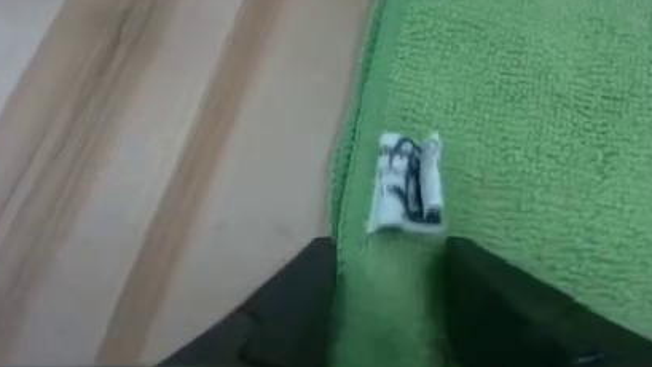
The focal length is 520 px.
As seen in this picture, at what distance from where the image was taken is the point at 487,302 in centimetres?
7.4

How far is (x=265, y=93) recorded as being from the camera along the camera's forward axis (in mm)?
125

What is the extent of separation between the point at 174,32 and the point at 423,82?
0.207 feet

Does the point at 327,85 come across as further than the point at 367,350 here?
Yes

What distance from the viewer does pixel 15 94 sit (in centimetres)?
12.2

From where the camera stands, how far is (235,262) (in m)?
0.112

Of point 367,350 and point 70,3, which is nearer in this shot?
point 367,350

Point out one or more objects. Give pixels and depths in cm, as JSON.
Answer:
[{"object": "small white care label", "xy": [405, 182], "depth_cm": 11.6}]

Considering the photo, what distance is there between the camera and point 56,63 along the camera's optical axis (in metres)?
0.125

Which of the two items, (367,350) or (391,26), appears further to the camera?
(391,26)

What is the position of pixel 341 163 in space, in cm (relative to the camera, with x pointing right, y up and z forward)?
(0.4, 0.5, 11.8)

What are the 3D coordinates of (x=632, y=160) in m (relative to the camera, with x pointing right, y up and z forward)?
(0.073, 0.006, 0.121)

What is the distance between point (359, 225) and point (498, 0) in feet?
0.239

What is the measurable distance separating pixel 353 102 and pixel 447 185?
0.098ft

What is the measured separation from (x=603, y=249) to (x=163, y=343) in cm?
9.6

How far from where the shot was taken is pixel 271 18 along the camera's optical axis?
0.433 ft

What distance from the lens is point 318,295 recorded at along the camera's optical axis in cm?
8.1

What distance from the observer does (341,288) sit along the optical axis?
0.106m
